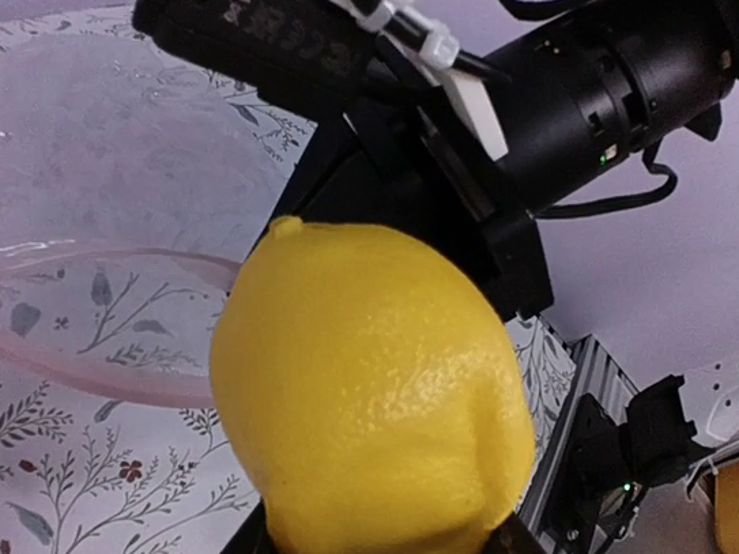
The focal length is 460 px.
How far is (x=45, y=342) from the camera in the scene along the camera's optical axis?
0.238 meters

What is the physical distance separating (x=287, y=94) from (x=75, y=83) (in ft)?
1.293

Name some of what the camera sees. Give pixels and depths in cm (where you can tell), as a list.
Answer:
- lemon (372, 411): 6.6 cm
- clear zip-top bag (86, 193)

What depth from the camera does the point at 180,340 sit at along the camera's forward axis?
11.49 inches

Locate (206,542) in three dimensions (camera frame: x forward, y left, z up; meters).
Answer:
(0.228, 0.096, -0.153)

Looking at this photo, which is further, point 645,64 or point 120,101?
point 120,101

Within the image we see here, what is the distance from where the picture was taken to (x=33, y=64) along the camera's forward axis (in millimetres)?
335

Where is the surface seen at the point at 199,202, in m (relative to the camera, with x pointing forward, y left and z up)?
(0.364, 0.141, 0.062)

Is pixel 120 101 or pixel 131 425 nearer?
pixel 131 425

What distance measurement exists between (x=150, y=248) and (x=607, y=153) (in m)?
0.300

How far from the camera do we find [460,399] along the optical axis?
0.229ft

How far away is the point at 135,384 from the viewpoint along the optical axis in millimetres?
258

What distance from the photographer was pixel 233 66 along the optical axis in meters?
0.083

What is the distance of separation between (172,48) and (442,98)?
0.082 meters

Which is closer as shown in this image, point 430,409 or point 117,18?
point 430,409

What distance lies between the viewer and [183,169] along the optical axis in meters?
0.373

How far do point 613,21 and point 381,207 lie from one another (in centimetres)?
9.7

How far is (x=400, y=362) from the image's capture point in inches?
2.67
